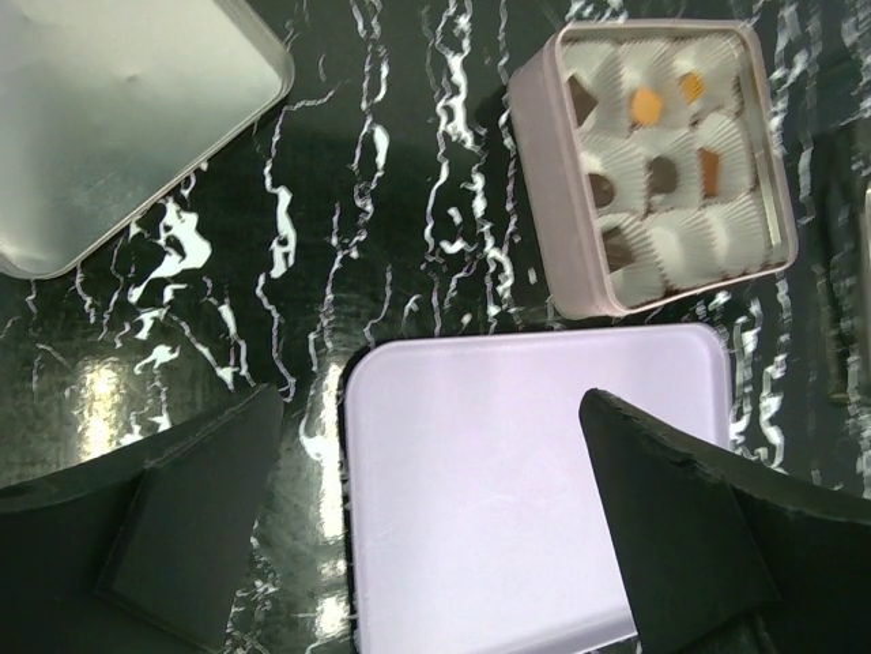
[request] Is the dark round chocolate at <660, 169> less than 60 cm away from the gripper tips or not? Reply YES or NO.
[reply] YES
